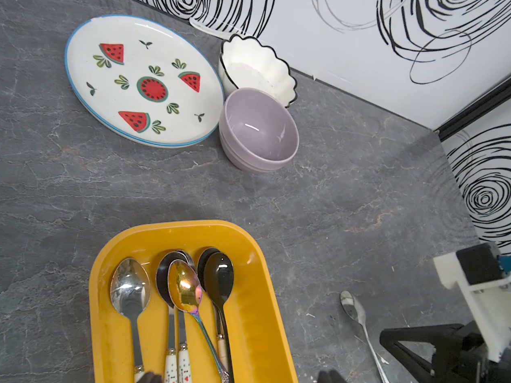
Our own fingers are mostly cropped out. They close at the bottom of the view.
Which direction and how far sideways to align the fingertips with the black spoon at (216, 279) (cm)?
Answer:
Left 2.6 cm.
Please estimate how far the silver spoon at (351, 305) lies ahead of the gripper tips along its pointing axis. (Unit: cm)
Answer:
25.0 cm.
Does the end effector have to travel left to line up with the silver spoon at (351, 305)? Reply YES or NO.
Answer:
NO.
